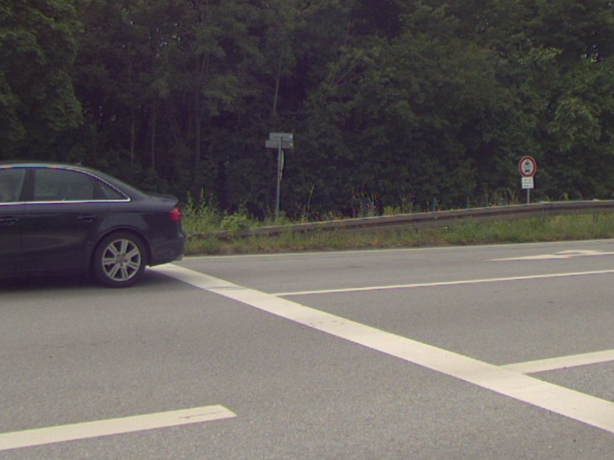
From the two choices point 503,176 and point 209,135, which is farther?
point 503,176

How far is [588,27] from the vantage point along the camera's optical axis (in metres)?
34.6

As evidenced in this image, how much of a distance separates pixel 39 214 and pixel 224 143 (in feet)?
66.0

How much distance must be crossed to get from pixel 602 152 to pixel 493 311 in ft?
90.9

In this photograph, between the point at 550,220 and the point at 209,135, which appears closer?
the point at 550,220

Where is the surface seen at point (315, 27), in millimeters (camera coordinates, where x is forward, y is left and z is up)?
(29118, -298, 7093)

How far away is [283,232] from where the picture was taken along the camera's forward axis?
14.1m

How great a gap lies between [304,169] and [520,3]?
1298cm

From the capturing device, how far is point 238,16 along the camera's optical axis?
30.3m

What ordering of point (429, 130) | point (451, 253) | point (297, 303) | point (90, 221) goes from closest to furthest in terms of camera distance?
point (297, 303) → point (90, 221) → point (451, 253) → point (429, 130)

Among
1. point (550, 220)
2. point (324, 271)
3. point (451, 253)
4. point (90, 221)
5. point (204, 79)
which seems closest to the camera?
point (90, 221)

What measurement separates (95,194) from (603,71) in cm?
2743

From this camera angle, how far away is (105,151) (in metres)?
26.9

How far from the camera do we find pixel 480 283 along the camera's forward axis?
9934mm

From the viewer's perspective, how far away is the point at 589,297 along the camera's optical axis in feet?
30.7

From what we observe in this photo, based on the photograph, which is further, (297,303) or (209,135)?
(209,135)

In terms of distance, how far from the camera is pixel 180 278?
9.78 meters

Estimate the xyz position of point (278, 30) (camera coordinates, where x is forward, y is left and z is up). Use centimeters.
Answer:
(2789, 99, 668)

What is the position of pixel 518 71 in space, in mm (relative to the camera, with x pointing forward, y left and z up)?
(33193, -8638, 6253)

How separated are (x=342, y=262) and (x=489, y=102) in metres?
20.7

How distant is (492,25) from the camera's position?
3374 cm

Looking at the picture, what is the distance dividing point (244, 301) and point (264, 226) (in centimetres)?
608

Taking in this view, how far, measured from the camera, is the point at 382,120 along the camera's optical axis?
28.6m
